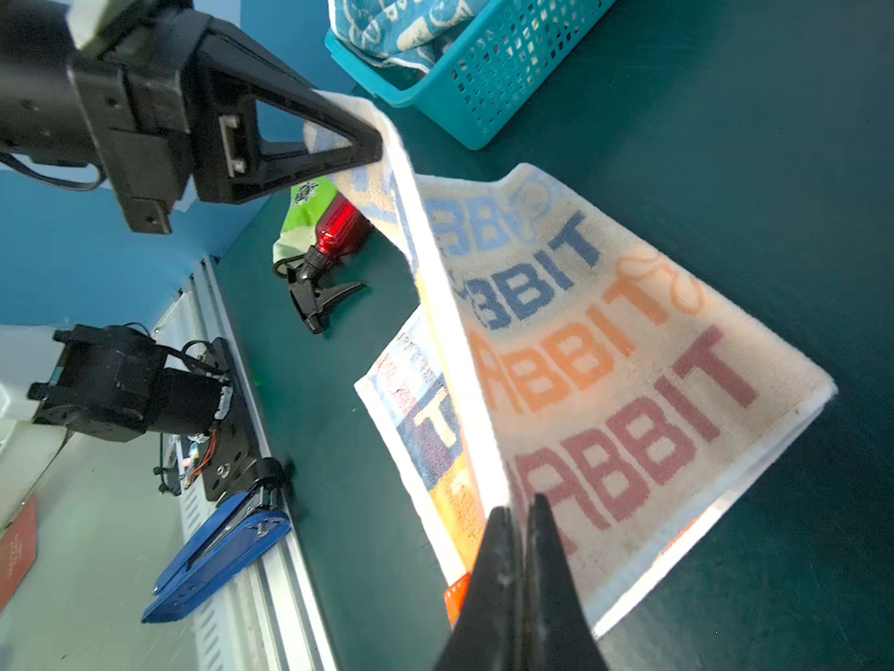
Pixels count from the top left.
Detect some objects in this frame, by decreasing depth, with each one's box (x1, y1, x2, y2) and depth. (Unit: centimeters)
blue patterned towel: [329, 0, 488, 73]; 41.8 cm
turquoise plastic basket: [325, 0, 615, 150]; 33.1 cm

